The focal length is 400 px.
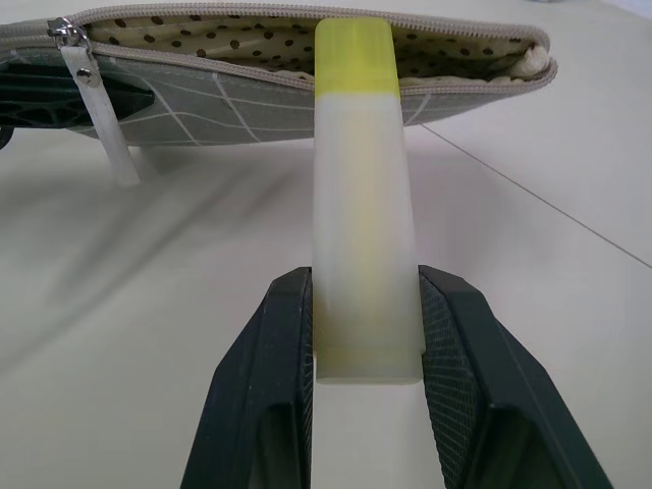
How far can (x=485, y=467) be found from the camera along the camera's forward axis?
0.203 ft

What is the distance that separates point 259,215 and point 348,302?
15.1 centimetres

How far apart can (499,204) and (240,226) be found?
168 mm

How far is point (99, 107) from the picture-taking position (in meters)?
0.149

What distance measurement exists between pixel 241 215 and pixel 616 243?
234 millimetres

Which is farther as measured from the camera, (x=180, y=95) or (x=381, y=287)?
(x=180, y=95)

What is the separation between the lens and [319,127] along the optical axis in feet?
0.350

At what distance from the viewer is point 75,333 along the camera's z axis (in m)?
0.179

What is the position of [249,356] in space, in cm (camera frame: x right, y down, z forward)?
(-1.2, 1.8, 6.6)

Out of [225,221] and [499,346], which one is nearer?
[499,346]

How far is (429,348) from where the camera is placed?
81 mm

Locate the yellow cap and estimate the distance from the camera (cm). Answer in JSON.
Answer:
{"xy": [355, 57], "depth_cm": 11.2}

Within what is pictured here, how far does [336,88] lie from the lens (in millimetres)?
109

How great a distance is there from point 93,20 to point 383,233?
11.9 centimetres

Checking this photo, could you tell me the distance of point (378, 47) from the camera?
113 mm

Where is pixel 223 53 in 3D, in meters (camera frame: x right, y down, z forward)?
(-0.035, -0.069, 0.142)

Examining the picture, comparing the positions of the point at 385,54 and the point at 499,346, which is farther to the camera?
the point at 385,54

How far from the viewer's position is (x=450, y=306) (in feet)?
0.236
